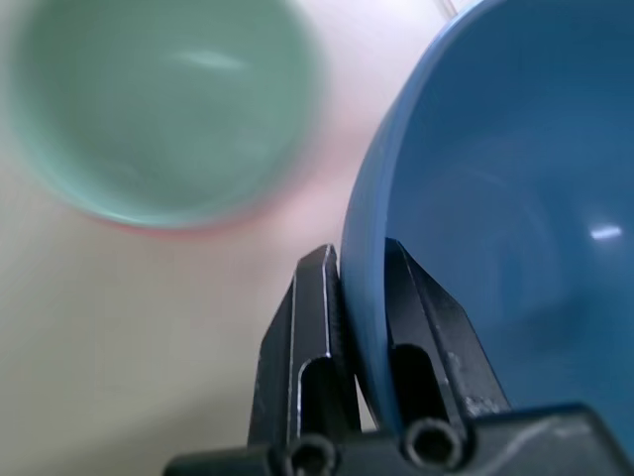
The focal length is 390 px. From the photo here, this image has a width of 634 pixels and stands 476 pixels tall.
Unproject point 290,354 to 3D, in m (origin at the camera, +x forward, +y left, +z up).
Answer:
(0.065, 0.003, -0.019)

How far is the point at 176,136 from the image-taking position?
0.628 feet

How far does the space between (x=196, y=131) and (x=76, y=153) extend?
0.054 metres

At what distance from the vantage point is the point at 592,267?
0.148 meters

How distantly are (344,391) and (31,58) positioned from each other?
198 millimetres

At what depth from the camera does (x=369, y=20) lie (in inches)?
9.19

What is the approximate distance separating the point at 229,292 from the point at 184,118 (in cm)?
9.0

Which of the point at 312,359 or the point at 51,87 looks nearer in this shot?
the point at 312,359

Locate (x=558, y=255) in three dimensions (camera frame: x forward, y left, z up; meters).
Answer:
(0.147, -0.094, -0.007)

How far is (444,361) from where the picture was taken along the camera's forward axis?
59 millimetres

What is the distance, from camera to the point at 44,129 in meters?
0.168

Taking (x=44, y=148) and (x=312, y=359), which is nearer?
(x=312, y=359)

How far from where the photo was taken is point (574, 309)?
0.482 ft

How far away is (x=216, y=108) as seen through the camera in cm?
19.9

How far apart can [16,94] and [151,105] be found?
54 mm

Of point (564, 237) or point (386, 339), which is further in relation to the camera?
point (564, 237)

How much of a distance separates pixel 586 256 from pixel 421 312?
12.0 cm

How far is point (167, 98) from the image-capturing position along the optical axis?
0.195 metres

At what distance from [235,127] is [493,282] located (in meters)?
0.139

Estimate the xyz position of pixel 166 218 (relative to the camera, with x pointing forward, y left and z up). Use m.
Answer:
(0.179, 0.066, 0.009)

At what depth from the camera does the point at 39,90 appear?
0.557 ft
